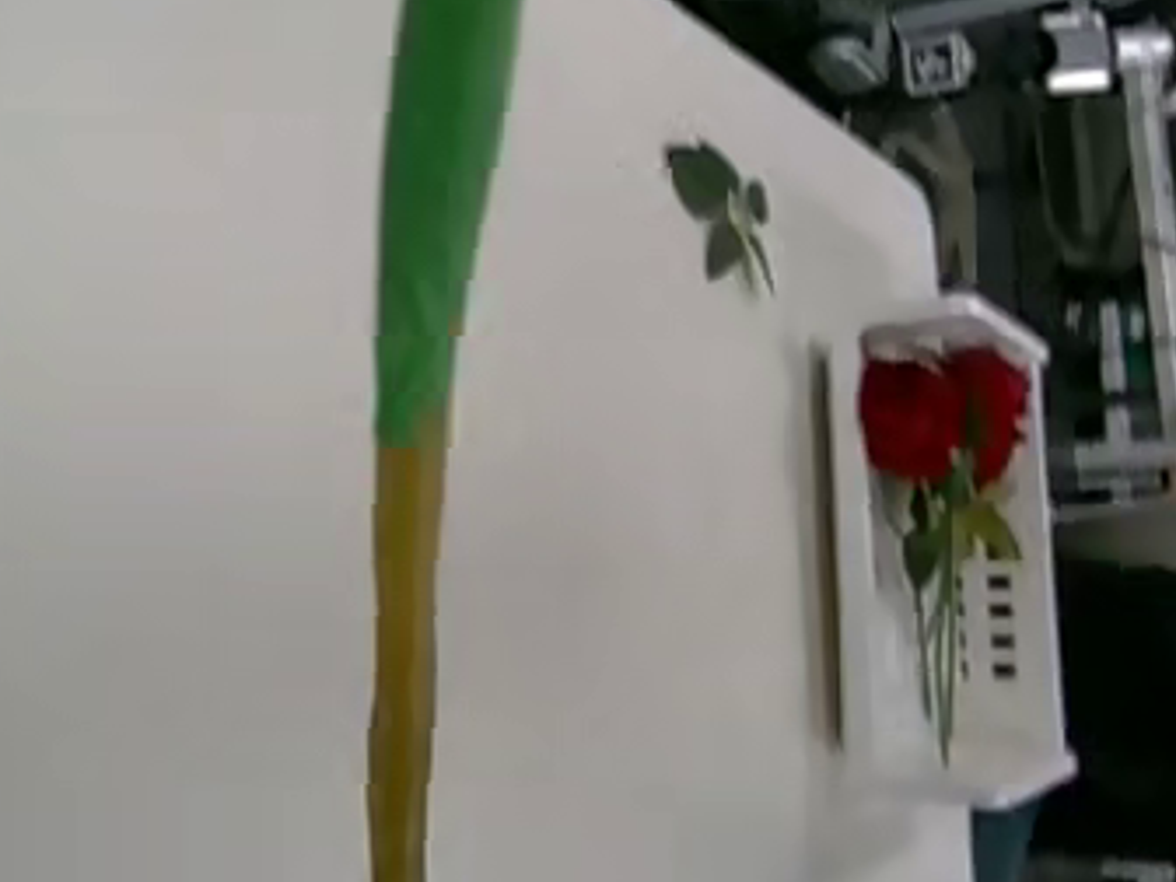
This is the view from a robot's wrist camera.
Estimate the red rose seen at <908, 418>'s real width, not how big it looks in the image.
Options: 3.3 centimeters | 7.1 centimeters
7.1 centimeters

